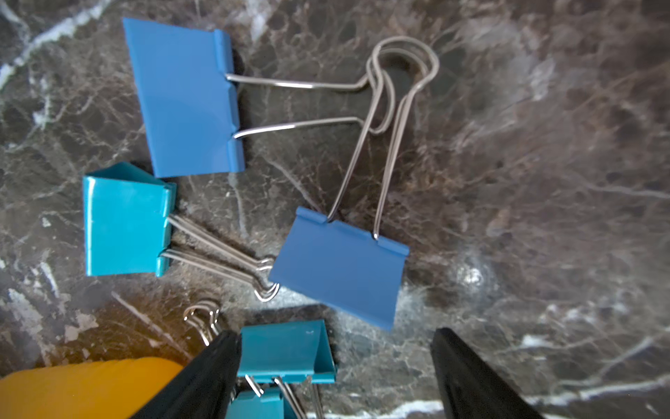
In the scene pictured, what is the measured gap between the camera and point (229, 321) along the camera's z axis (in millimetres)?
140

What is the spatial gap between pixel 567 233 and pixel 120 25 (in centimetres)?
20.3

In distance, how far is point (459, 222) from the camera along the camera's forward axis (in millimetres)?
97

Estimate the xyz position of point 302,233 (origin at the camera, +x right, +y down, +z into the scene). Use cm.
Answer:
(-1.3, 0.9, 10.0)

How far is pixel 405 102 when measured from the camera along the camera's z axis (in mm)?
87

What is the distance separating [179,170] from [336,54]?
75mm

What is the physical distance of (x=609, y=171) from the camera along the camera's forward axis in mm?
82

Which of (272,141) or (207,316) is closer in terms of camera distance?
(272,141)

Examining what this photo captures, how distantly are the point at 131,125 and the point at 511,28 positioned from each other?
164 millimetres

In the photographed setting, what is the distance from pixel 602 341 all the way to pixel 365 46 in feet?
0.485

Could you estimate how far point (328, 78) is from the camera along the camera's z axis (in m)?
0.092

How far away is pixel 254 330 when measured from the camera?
0.435ft

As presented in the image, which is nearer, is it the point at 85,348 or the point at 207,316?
the point at 207,316

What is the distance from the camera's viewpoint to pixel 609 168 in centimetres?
8.2

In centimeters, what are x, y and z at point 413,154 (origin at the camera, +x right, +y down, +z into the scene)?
(3.2, -2.1, 9.4)

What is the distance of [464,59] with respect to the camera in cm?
8.2

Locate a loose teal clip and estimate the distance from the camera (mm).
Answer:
(286, 349), 117 mm

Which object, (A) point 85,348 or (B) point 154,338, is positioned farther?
(A) point 85,348

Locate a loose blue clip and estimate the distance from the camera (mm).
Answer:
(341, 268), 95 mm
